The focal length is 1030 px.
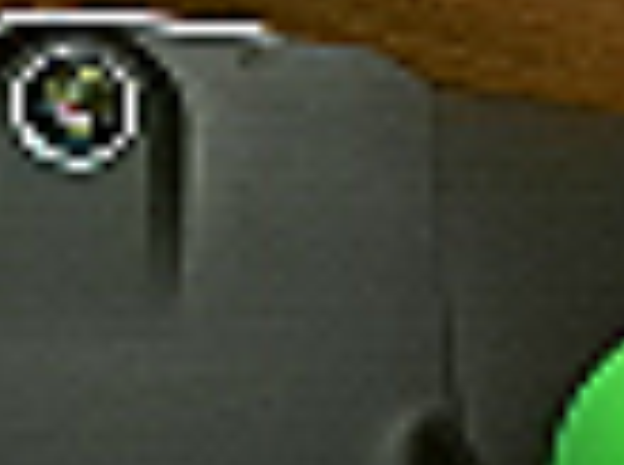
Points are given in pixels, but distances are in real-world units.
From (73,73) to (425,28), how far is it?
229 mm

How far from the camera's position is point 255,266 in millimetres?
466

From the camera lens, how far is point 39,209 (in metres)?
0.451

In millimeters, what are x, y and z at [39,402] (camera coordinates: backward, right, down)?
(-426, -107, 68)

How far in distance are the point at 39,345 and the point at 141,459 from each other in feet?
0.204

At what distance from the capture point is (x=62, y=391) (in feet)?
1.409

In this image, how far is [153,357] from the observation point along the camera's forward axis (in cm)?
44.2

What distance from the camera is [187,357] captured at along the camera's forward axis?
1.459 ft

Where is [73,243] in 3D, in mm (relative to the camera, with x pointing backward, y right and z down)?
(-450, -99, 5)

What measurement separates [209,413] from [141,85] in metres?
0.153

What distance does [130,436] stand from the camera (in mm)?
429

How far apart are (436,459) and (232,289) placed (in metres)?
0.116

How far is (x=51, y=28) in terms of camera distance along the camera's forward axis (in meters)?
0.484

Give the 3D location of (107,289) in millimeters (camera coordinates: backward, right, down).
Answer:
(-447, -85, 24)

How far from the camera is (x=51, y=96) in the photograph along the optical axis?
469mm

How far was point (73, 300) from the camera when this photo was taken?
442mm
